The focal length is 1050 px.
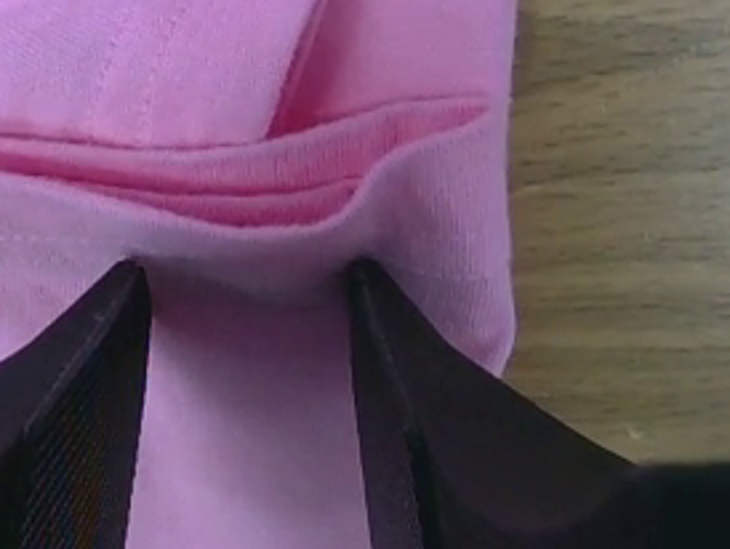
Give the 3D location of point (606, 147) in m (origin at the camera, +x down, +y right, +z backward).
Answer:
(-0.017, 0.032, -0.140)

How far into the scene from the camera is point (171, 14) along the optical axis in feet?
0.434

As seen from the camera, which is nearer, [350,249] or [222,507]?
[350,249]

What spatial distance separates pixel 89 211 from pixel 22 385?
4.7cm

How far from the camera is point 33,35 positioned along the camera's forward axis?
0.137 m

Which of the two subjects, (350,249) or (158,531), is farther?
(158,531)

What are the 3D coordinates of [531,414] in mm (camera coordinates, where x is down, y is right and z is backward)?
(12, 14, -94)

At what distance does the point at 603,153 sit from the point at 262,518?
0.244ft

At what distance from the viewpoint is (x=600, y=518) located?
4.3 centimetres

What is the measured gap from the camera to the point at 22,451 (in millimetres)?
84

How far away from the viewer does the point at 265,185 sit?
0.140 meters

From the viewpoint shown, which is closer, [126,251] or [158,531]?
[126,251]

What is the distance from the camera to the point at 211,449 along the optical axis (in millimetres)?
160

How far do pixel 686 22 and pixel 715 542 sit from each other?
109mm

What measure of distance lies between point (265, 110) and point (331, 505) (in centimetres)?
6.1

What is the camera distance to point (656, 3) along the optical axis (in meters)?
0.131

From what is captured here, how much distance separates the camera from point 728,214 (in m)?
0.141

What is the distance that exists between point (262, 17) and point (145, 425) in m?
0.066

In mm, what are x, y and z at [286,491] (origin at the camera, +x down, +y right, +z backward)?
(32, -12, -161)

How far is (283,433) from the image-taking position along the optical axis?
15.8cm

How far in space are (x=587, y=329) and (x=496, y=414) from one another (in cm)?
6.2
